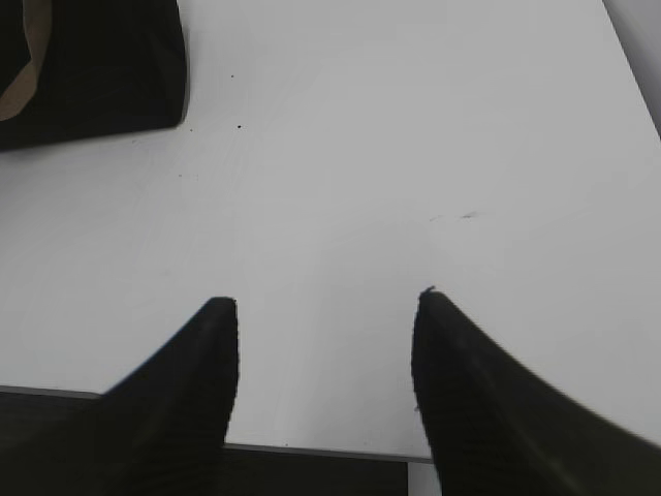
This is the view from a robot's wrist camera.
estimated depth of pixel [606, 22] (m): 0.52
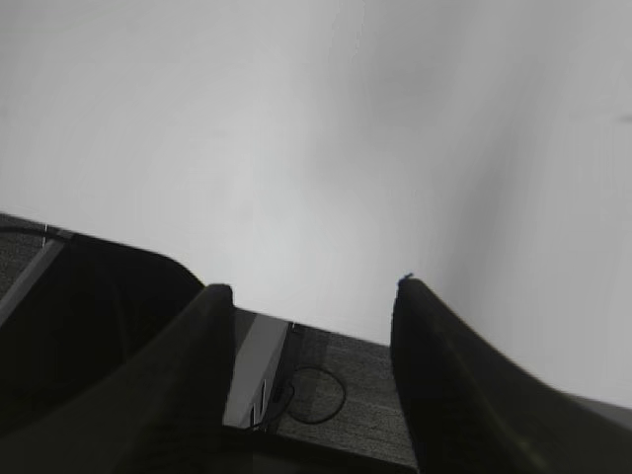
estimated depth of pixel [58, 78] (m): 0.30
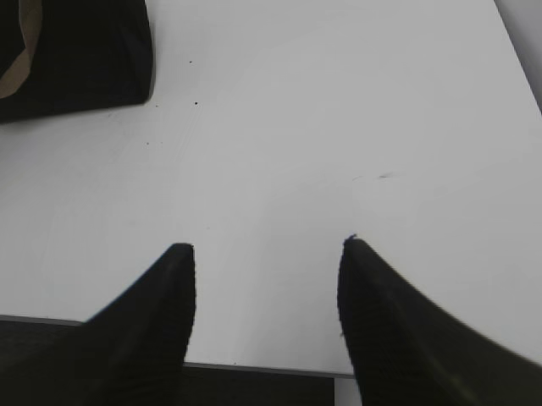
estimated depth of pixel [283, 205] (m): 0.39
